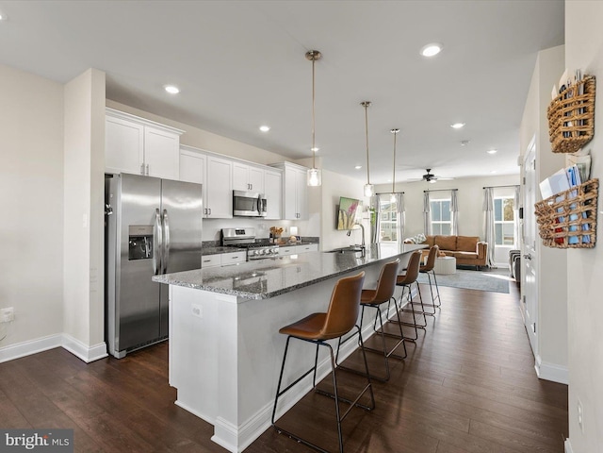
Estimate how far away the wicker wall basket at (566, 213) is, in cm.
127.1
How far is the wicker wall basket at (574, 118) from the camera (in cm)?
131.2
